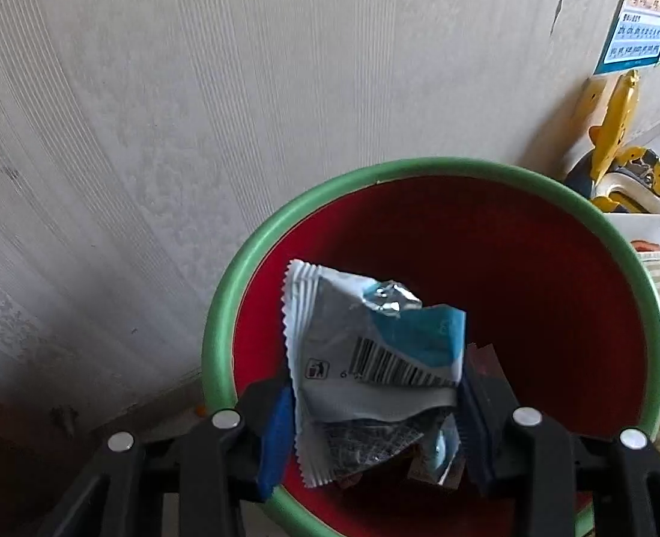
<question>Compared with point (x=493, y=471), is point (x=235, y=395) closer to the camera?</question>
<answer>nope</answer>
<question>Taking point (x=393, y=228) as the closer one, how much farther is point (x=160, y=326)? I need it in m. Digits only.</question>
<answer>0.164</answer>
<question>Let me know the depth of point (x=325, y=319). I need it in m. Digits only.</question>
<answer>0.095</answer>
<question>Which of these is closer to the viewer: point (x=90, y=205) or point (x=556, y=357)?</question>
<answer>point (x=556, y=357)</answer>
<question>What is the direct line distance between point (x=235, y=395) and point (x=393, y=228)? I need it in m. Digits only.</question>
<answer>0.161</answer>
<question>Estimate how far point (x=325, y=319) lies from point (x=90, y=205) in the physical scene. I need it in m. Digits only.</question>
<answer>0.271</answer>
